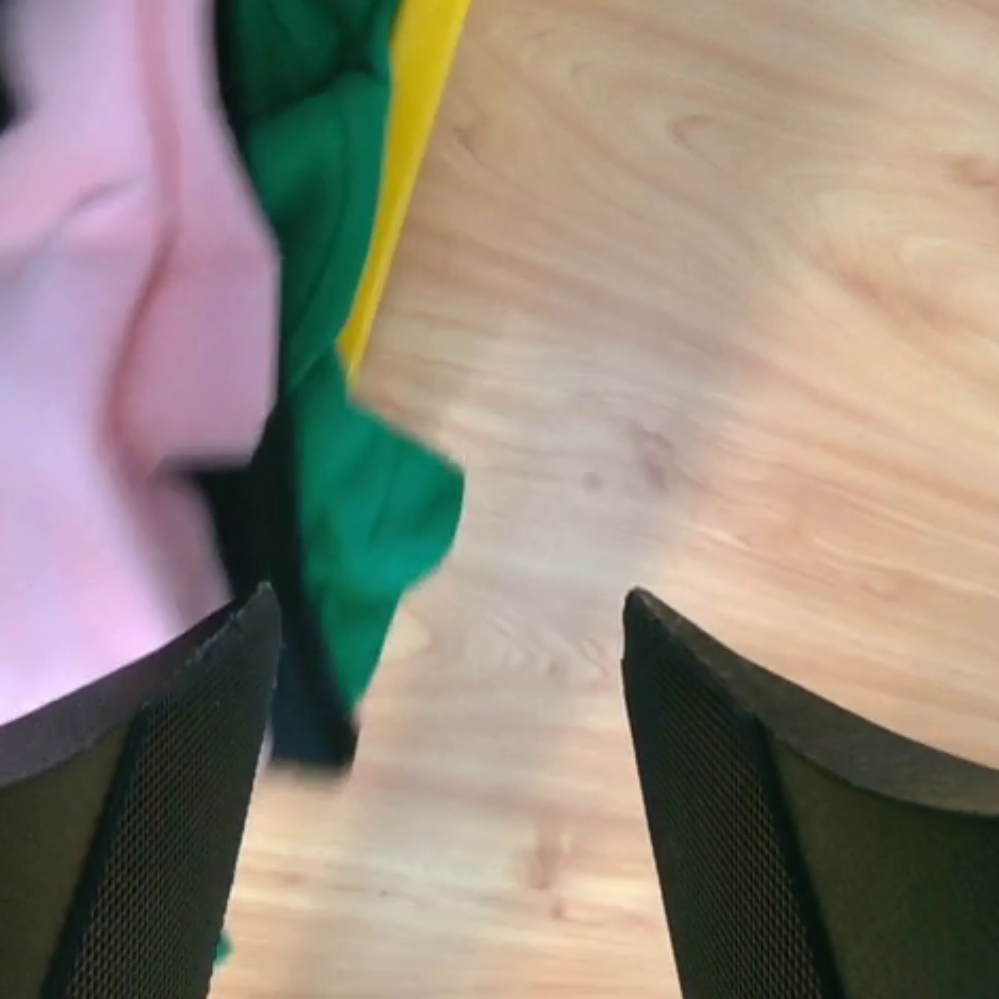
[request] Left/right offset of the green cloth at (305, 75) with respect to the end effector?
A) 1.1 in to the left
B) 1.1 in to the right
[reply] A
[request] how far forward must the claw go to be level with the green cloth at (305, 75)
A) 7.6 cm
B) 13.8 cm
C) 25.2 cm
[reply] A
